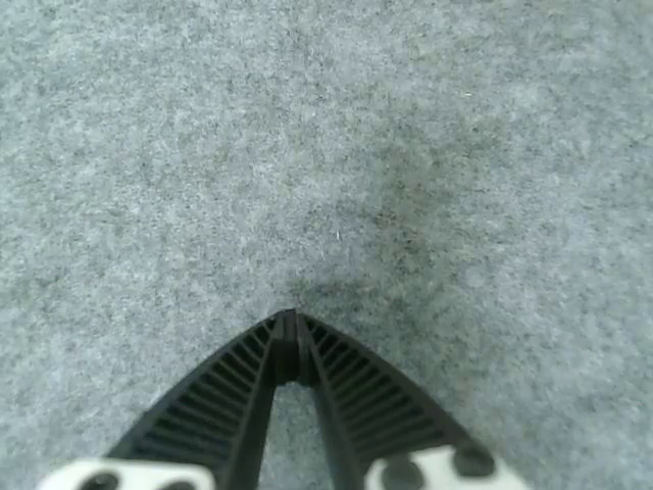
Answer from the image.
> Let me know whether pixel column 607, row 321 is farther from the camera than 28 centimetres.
no
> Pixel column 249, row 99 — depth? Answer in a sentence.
From the viewpoint of this photo, pixel column 249, row 99 is 13.5 centimetres away.
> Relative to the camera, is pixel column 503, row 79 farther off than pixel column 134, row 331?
yes
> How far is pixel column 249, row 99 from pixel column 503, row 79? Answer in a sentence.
In the real scene, pixel column 249, row 99 and pixel column 503, row 79 are separated by 8.0 centimetres, point to point.
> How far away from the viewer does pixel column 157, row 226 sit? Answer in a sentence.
Pixel column 157, row 226 has a depth from the camera of 12.6 centimetres.
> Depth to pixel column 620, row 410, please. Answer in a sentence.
From the viewpoint of this photo, pixel column 620, row 410 is 13.5 centimetres away.
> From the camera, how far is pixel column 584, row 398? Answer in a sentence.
The depth at pixel column 584, row 398 is 13.5 centimetres.
